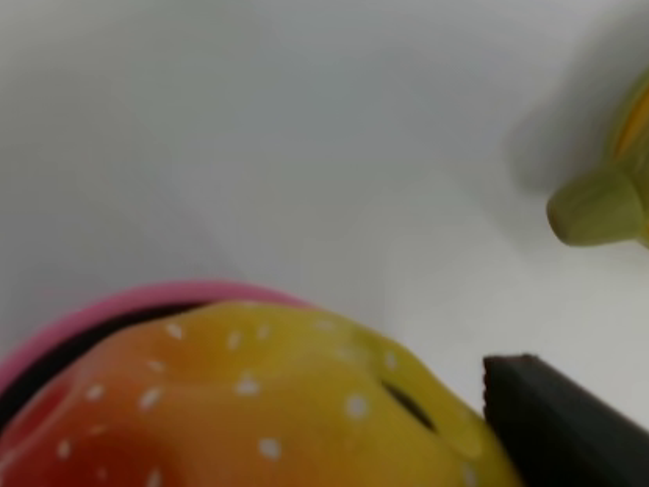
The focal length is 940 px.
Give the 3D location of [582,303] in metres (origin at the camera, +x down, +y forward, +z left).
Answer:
(0.013, 0.209, -0.056)

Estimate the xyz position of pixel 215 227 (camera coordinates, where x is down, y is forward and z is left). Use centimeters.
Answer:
(-0.3, 19.9, 2.3)

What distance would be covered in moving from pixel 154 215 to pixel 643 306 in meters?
0.108

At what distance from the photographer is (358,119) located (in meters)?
0.206

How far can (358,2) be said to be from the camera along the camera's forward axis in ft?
0.687

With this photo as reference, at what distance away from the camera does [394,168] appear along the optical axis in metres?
0.206

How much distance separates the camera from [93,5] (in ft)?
0.658

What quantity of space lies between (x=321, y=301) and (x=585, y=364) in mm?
59

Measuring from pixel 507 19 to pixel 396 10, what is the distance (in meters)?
0.025

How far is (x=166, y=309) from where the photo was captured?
7.63 inches

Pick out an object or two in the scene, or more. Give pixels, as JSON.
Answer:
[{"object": "ball", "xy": [252, 473]}]

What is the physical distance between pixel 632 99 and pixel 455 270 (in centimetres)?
5.1

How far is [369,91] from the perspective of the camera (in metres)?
0.207

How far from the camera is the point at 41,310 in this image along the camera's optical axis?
0.192m

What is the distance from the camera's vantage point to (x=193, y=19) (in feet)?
0.667
